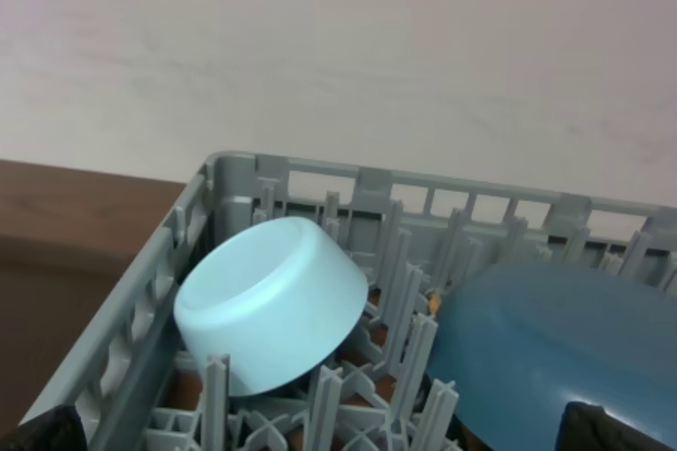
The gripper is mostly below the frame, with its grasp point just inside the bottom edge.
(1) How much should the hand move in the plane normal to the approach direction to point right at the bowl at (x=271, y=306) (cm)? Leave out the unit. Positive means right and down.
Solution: -2.0, 4.6
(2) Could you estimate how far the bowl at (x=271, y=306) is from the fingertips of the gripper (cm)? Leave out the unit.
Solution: 14.8
